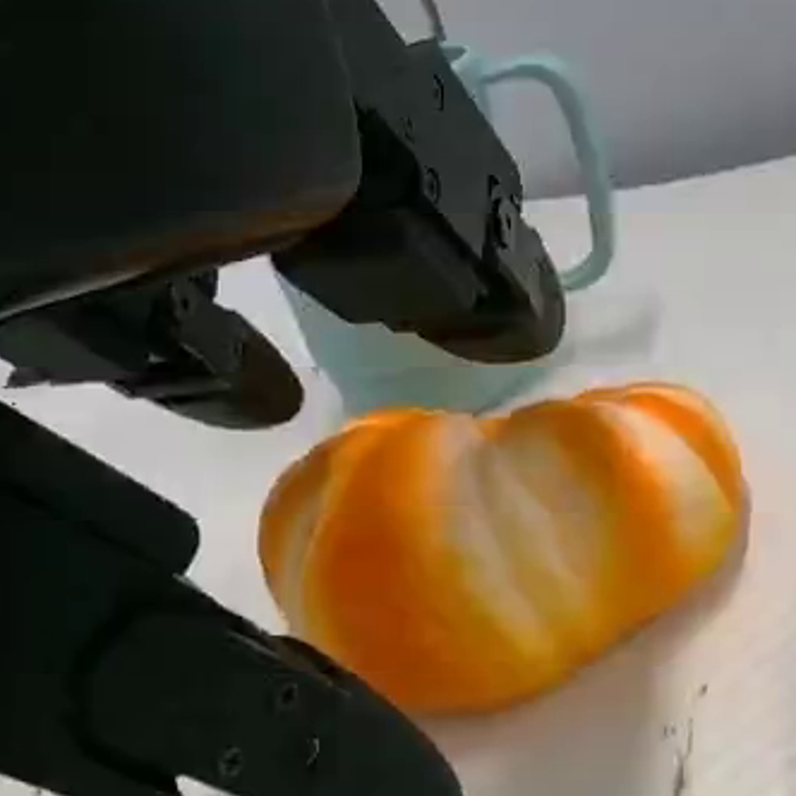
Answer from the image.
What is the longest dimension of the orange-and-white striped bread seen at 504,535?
That's around 0.099 m.
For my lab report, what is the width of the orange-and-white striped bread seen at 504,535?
Roughly 0.057 m.
